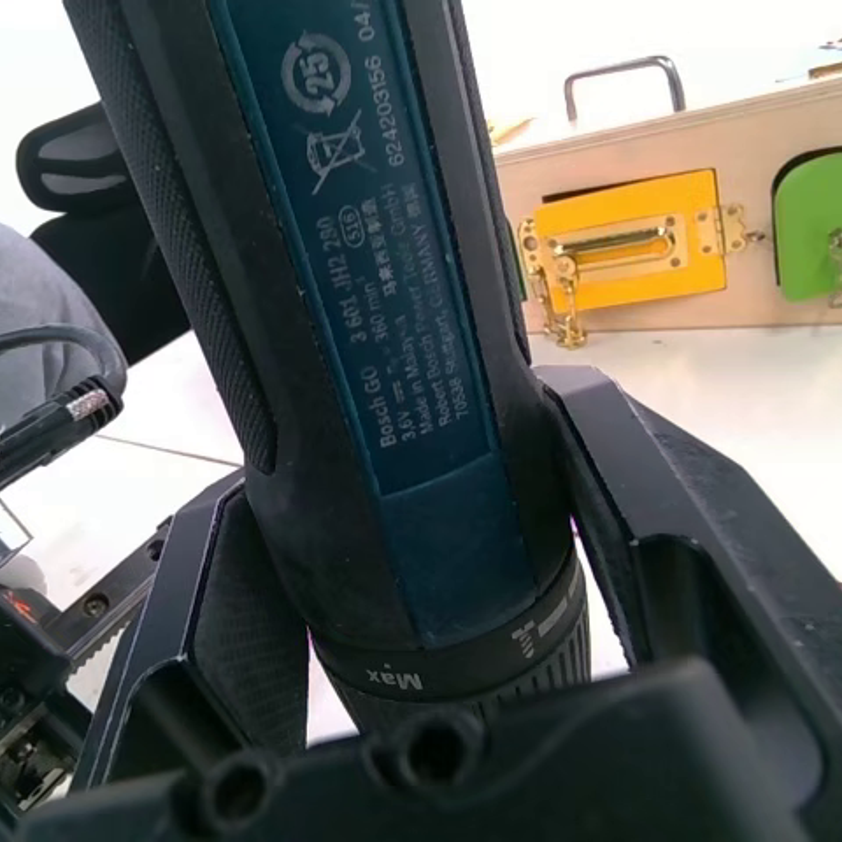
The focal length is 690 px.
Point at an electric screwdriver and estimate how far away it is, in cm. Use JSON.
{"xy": [302, 139], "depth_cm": 5.6}
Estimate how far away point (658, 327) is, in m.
0.391
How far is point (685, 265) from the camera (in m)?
0.359
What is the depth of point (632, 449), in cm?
6.5
